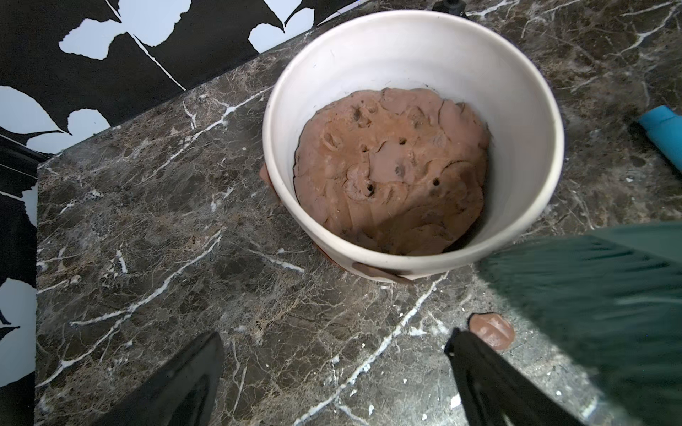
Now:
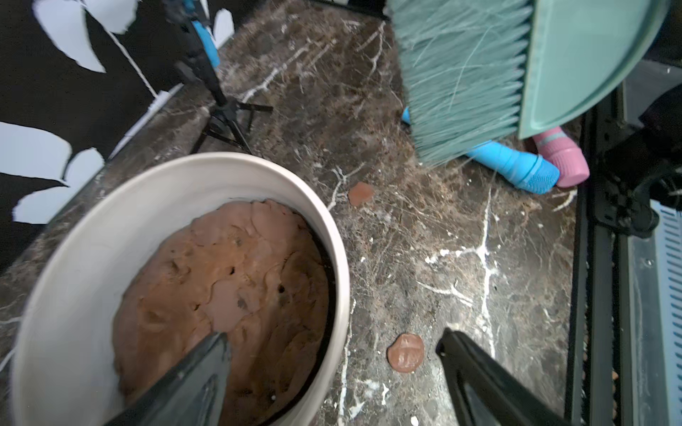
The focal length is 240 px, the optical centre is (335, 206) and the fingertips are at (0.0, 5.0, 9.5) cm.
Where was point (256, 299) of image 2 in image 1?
[413, 175]
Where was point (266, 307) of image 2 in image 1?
[416, 187]
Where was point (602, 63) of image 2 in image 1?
out of view
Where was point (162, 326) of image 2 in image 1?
[334, 148]
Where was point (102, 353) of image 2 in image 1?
[294, 139]
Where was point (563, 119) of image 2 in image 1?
out of view
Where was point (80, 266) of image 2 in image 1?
[317, 63]
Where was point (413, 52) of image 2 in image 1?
out of view
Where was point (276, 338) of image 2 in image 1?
[414, 214]
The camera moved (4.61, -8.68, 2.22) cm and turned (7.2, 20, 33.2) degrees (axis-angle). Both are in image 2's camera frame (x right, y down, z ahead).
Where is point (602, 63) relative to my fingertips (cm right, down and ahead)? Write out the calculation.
Same point in image 1: out of view, so can't triangulate
Estimated depth ≈ 12.1 cm
Right of the camera ≈ 13.6 cm
Down from the camera ≈ -6.8 cm
Offset = (right, down, depth) − fingertips = (13.6, -6.8, 12.1) − (0.0, 5.0, 9.5) = (13.6, -11.8, 2.6) cm
Between the fingers? no
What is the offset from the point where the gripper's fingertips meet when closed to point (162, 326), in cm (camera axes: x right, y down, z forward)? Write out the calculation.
Same point in image 1: (334, 148)
Lens distortion: small, but non-square pixels can throw off triangulation
Estimated depth ≈ 19.7 cm
Right of the camera ≈ -14.2 cm
Down from the camera ≈ 9.3 cm
Offset = (right, down, depth) − fingertips = (-14.2, 9.3, 19.7) − (0.0, 5.0, 9.5) = (-14.2, 4.3, 10.2) cm
Between the fingers? no
